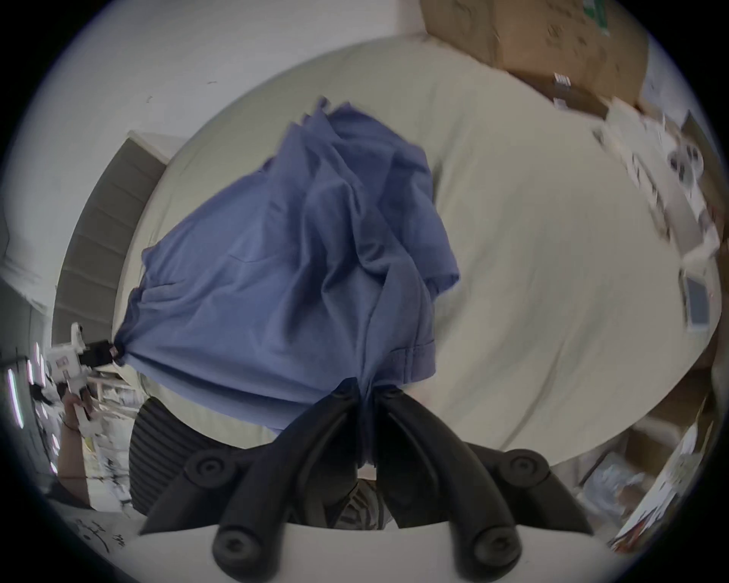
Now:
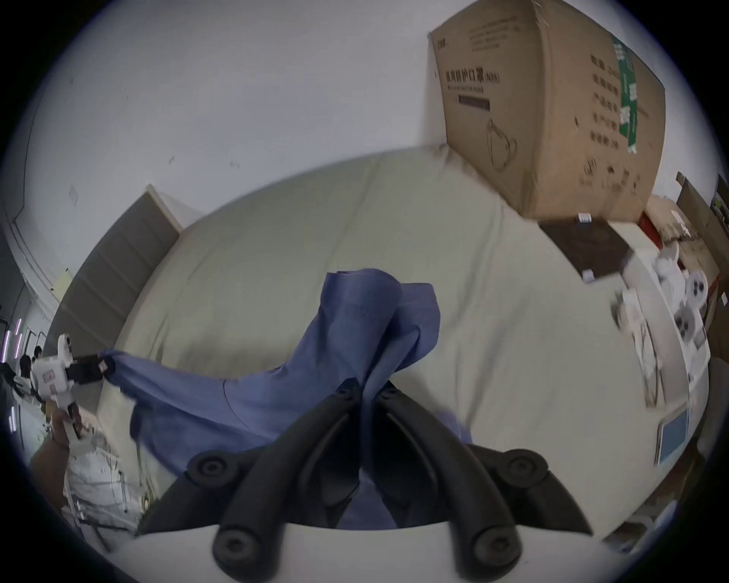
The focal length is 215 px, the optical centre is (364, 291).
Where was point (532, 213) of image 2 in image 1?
[501, 64]
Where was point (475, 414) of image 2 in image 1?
[445, 166]
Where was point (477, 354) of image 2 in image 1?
[441, 128]
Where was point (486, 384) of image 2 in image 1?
[453, 146]
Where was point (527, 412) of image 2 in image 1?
[507, 171]
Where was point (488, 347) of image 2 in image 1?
[452, 125]
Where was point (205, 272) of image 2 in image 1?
[193, 166]
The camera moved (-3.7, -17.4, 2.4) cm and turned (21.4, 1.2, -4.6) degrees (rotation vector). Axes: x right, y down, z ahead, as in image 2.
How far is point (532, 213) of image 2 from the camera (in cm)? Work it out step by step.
Same point in image 1: (501, 64)
Lens distortion: too large to triangulate
Estimated depth ~ 34.7 cm
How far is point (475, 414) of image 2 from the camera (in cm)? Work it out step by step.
Same point in image 1: (445, 166)
Lens distortion: too large to triangulate
Estimated depth ~ 18.8 cm
